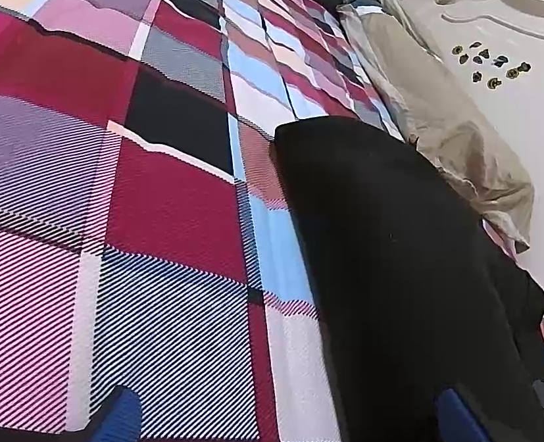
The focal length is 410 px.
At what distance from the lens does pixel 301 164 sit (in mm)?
221

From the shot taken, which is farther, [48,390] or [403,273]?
[403,273]

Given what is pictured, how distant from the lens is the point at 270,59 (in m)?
0.368

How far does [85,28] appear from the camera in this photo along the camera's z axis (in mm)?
189

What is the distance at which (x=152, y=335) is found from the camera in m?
0.118

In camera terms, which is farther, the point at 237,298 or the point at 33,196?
the point at 237,298

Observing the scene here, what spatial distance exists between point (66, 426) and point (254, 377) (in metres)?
0.070

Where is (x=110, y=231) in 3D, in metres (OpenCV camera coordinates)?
(-0.055, 0.002, 0.130)

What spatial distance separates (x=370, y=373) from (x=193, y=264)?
0.083 meters

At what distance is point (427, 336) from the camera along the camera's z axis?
0.150 metres

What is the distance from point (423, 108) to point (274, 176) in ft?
1.360

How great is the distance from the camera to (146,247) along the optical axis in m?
0.136

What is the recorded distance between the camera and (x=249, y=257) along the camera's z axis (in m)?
0.172

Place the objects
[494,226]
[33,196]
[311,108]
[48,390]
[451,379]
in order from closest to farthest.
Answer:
[48,390], [33,196], [451,379], [311,108], [494,226]

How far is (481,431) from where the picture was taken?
7.8cm

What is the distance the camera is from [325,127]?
0.235 m

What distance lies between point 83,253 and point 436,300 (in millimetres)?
139

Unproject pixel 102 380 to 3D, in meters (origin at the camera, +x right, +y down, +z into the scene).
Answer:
(-0.048, 0.043, 0.098)

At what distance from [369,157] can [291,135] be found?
48mm

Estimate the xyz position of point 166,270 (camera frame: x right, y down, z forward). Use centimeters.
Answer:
(-3.7, 1.7, 13.6)

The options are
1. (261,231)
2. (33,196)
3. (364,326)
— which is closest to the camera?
(33,196)

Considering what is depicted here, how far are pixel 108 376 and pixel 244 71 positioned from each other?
0.842 feet

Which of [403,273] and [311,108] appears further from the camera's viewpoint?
[311,108]
